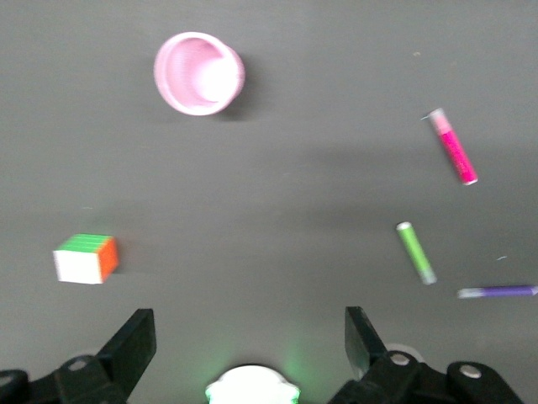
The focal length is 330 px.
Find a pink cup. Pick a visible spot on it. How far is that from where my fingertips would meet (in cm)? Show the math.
Where the fingertips would meet: pixel (251, 328), depth: about 16.4 cm
Pink cup: pixel (200, 72), depth: about 44.9 cm
Forward = object depth - fingertip depth = 44.9 - 16.4 = 28.5 cm
Right of the fingertips: about -8.8 cm
Down from the fingertips: about -24.6 cm
Distance = sqrt(forward^2 + right^2 + down^2) = sqrt(28.5^2 + (-8.8)^2 + (-24.6)^2) = 38.7 cm
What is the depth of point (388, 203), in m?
0.525
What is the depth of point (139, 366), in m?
0.134
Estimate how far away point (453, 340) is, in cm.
62.9
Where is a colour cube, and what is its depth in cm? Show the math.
Position in the image: (87, 258)
Edges: (86, 234), (86, 284)
Apparent size = 284 - 234 = 50 px
Real size: about 8.5 cm
Distance = focal length * real size / apparent size = 330 * 8.5 / 50 = 56.1 cm
